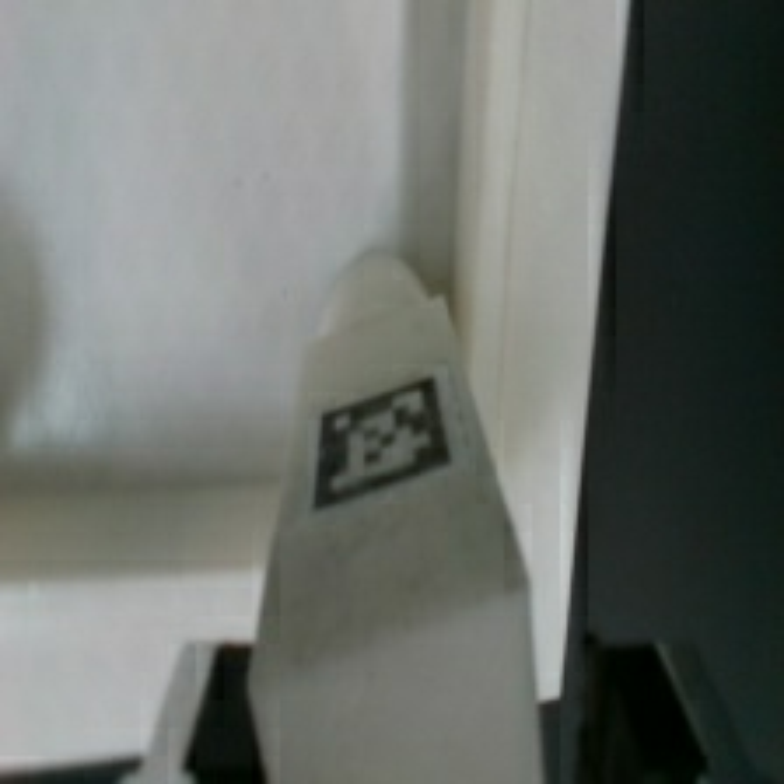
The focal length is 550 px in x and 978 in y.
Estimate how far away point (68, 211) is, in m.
0.134
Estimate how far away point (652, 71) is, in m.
0.141
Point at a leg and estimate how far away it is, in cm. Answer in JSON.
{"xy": [386, 456], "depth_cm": 8.4}
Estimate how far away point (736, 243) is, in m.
0.153
